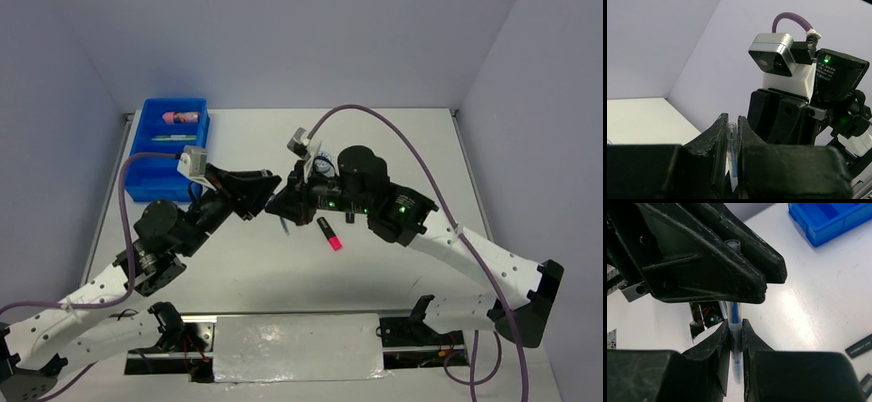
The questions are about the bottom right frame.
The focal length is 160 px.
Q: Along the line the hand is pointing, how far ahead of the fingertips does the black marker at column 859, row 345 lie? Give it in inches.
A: 3 in
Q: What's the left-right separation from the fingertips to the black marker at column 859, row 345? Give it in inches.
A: right: 11 in
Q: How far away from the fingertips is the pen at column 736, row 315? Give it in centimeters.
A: 4 cm
